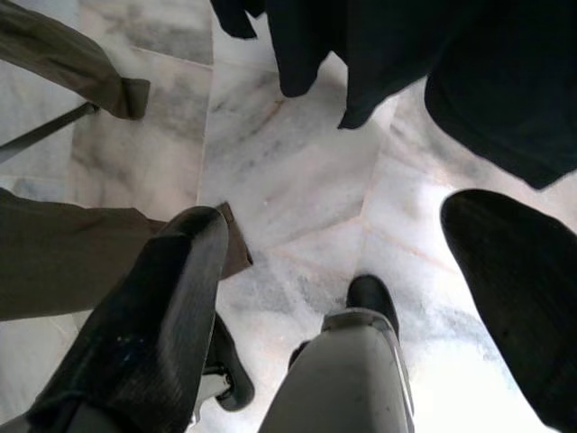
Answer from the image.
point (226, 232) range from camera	10.5 centimetres
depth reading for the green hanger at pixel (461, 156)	Can't see any green hanger
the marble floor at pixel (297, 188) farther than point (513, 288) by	55.7 centimetres
